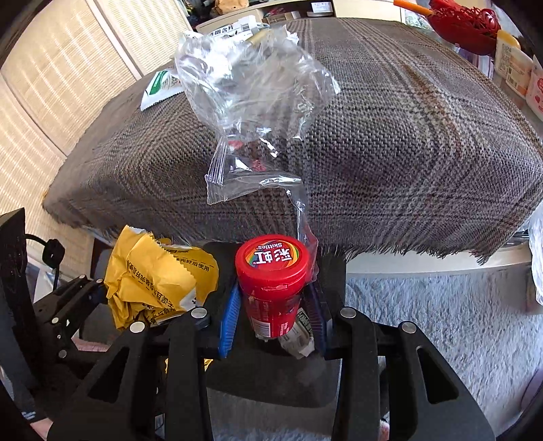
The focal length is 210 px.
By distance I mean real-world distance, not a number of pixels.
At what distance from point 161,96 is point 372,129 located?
25.4 cm

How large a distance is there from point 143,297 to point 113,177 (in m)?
0.13

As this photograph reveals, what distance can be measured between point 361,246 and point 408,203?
8.5 centimetres

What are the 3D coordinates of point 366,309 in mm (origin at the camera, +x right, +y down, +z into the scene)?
(199, 181, 380)

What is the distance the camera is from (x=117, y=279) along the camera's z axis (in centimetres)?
10.9

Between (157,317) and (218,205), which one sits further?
(218,205)

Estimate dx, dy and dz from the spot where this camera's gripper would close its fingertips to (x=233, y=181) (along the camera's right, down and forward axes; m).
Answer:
(-0.026, -0.064, 0.003)

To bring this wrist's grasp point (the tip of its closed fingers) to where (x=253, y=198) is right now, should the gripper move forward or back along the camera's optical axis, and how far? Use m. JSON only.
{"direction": "forward", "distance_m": 0.025}

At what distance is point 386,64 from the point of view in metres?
0.13

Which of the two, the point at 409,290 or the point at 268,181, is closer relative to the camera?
the point at 268,181

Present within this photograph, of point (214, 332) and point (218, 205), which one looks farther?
point (218, 205)

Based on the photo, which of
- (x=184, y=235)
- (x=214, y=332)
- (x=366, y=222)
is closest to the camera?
(x=214, y=332)

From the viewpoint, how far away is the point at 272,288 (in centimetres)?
8.8

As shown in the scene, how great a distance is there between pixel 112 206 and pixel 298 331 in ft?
1.25

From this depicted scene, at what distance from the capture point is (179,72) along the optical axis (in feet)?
0.60

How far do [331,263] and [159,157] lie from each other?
0.654 feet

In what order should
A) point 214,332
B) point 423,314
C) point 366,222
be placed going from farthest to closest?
point 423,314 > point 366,222 > point 214,332

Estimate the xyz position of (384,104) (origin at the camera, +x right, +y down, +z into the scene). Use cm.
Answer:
(7.0, -7.4, 10.1)

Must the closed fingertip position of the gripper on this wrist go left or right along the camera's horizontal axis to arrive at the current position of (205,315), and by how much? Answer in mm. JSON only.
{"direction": "left", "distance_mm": 28}

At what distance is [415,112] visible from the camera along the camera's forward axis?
0.09m

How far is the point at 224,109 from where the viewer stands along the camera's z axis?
141mm

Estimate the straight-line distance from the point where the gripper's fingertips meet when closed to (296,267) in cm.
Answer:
4.5

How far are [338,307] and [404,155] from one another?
85 millimetres

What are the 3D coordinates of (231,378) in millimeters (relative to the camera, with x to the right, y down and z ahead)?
(-45, 180, 191)

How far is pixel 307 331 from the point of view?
1.183ft

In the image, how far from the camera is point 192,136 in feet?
0.44

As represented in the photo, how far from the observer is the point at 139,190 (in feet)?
0.54
